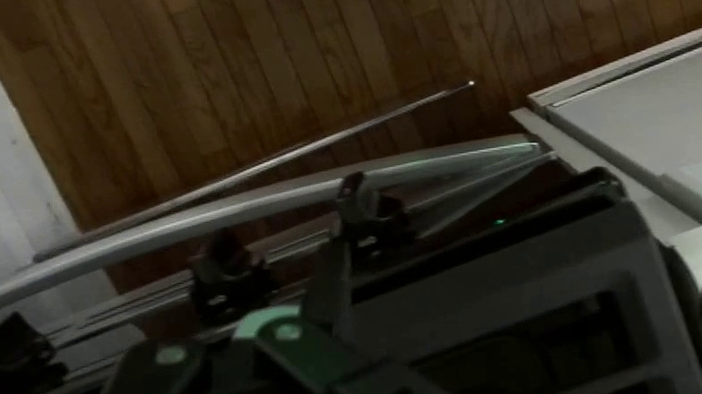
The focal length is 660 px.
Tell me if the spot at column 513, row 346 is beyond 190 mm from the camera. yep
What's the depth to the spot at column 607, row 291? Looking through the camera, the spot at column 607, row 291 is about 297 mm away.
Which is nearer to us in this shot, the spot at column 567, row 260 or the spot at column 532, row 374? From the camera's viewpoint, the closer of the spot at column 567, row 260 and the spot at column 532, row 374 is the spot at column 567, row 260.
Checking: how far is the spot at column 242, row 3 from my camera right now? The spot at column 242, row 3 lies at roughly 1204 mm from the camera.
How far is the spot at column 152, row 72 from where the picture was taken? Seen from the camera, the spot at column 152, row 72 lies at a depth of 1248 mm.
